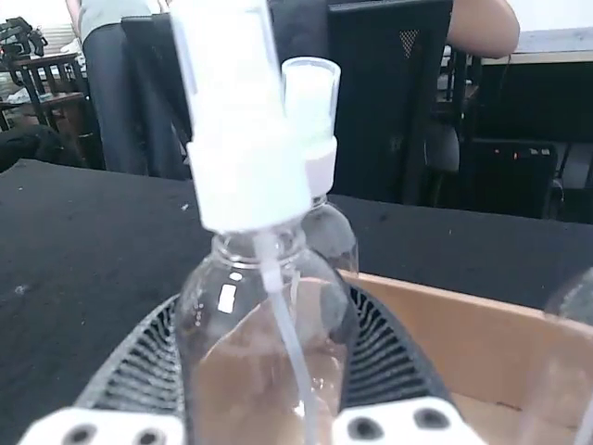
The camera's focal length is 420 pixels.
If you measured from the camera, would pixel (456,308) or pixel (56,57) be closer?
Answer: pixel (456,308)
how far pixel (56,57) from pixel (237,143)
Use meters. Digits only.
Answer: 2.235
Estimate the distance from the camera to pixel (356,326). Use meters. Digits only.
Answer: 0.105
What's the depth of pixel (308,84) in this frame (meters)? Digits only.
Answer: 0.126
What distance separates pixel (308,84) from pixel (456,308) (meters)? Digits only.
Answer: 0.114
At what distance from the camera does pixel (362,364) appear (meters)? Digits only.
Answer: 0.094
From where this photo was taken, how far away is pixel (237,143) (meters)? Digits only.
Answer: 0.085
I'd like the distance from the camera to pixel (433,143). Use meters. Digits only.
Answer: 0.986
